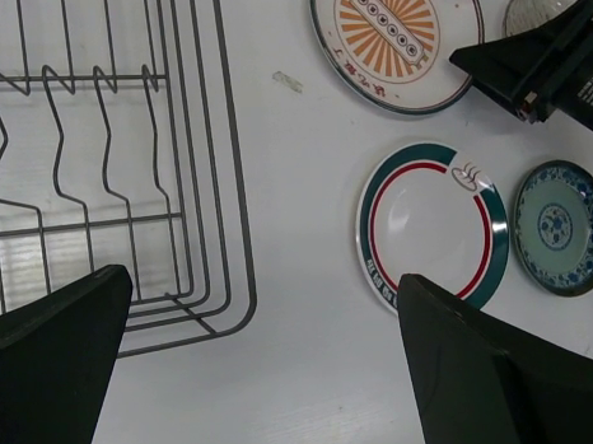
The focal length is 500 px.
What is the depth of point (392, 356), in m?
0.468
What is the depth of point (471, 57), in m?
0.480
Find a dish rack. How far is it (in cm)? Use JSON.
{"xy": [56, 136], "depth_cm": 37.7}
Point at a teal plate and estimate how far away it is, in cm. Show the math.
Pixel: (563, 213)
Edge pixels: (554, 162), (573, 296)
Apparent size = √((573 - 554)² + (296 - 162)²) = 135 px
Real size ≈ 15.0 cm
Distance = focal length × real size / apparent size = 500 × 15.0 / 135 = 55.6 cm
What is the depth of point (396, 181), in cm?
47.9
